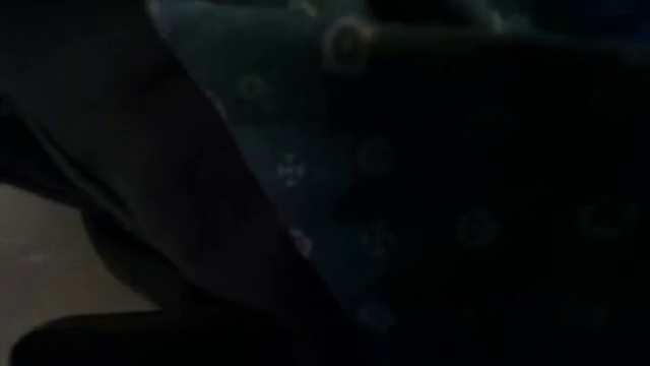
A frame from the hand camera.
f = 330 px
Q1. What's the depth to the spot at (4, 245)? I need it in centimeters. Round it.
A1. Approx. 10 centimeters.

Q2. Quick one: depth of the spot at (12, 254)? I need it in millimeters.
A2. Approx. 100 millimeters.

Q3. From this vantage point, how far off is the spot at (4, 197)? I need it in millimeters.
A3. Approx. 100 millimeters.

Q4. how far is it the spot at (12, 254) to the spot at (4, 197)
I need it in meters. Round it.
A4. Approx. 0.02 meters.

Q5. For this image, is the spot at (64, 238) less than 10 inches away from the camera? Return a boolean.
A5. True

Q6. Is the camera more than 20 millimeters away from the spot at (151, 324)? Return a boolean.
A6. True

